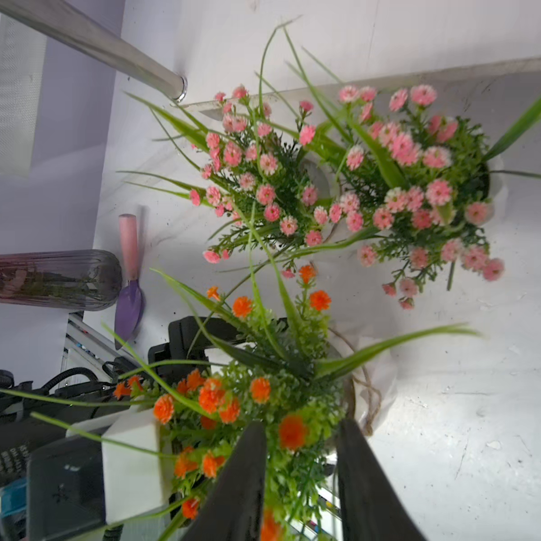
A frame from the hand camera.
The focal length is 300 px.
In gripper coordinates, the offset from the fingertips to the pink plant at pixel (x=424, y=94) is 55mm right, 91mm up and 90mm forward.
